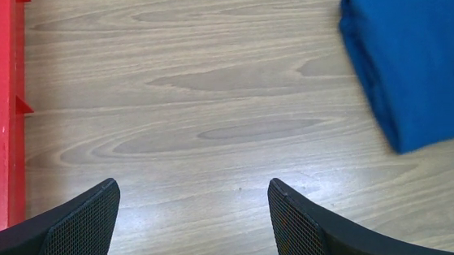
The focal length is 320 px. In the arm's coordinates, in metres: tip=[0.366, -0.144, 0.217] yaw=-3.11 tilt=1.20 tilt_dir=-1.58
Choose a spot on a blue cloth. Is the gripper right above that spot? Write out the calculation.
Blue cloth: pixel (402, 34)
Spot straight below the gripper: (177, 222)
Offset right in the picture: about 0.292 m
Offset up in the picture: about 0.244 m
Picture right, in the arm's axes = (cos(yaw), sin(yaw)) = (cos(-3.11), sin(-3.11)) = (-1.000, -0.032)
Picture up, in the arm's axes = (-sin(yaw), cos(yaw)) = (0.032, -1.000)
Move = offset right * picture right + offset up * picture up = 0.292 * (-1.000, -0.032) + 0.244 * (0.032, -1.000) = (-0.284, -0.253) m
Goal = tip + move = (0.366, -0.144) + (-0.284, -0.253) = (0.082, -0.397) m
Distance to move = sqrt((-0.284)^2 + (-0.253)^2) = 0.380 m
Lined up (within 0.02 m)? 0.380 >= 0.02, so no
